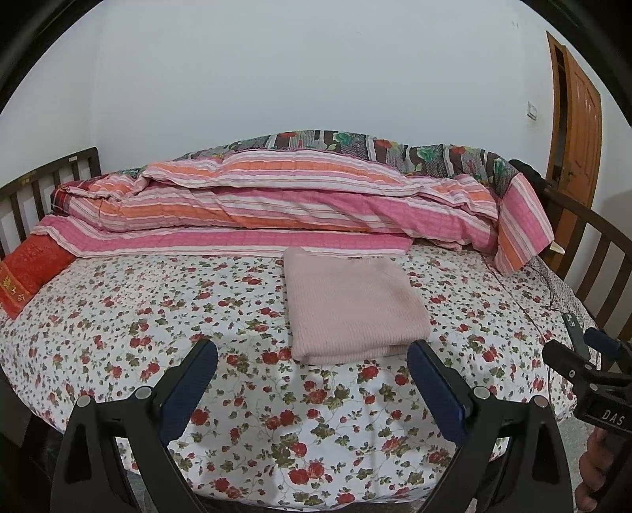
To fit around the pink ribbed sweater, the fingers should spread 201 millimetres.
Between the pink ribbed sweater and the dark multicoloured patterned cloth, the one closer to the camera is the pink ribbed sweater.
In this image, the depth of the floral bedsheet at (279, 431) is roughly 233 millimetres.
